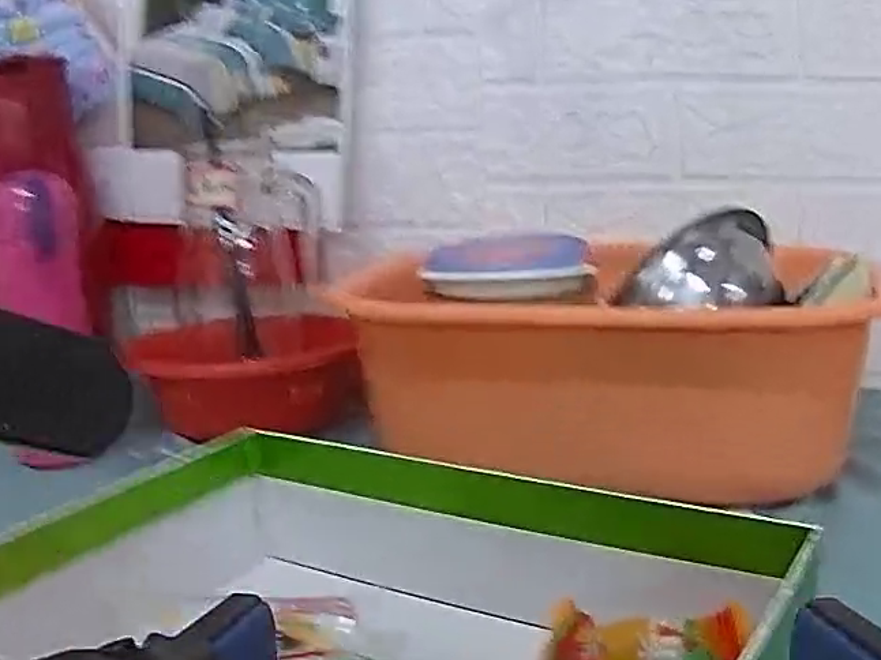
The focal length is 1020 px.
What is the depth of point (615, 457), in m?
0.54
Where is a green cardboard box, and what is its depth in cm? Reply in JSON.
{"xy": [452, 559], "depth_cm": 43.8}
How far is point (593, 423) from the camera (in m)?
0.53
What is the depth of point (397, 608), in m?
0.45
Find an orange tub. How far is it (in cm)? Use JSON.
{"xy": [694, 405], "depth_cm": 52.0}
